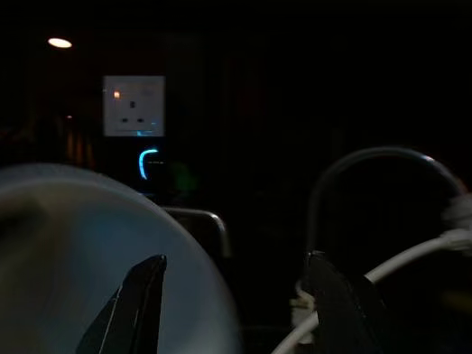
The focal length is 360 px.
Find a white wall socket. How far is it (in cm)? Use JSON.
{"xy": [134, 103], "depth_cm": 49.6}
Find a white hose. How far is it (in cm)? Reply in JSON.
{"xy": [442, 243], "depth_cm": 34.2}
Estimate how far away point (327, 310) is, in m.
0.092
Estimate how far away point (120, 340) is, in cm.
7.0
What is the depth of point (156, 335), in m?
0.090
